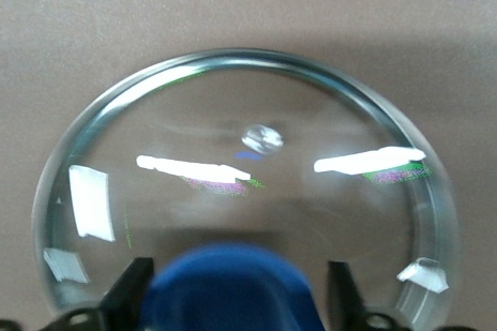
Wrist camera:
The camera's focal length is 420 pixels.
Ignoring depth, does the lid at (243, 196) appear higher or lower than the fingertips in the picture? higher
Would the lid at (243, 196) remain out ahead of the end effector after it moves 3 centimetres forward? no
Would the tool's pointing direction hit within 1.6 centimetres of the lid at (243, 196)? no
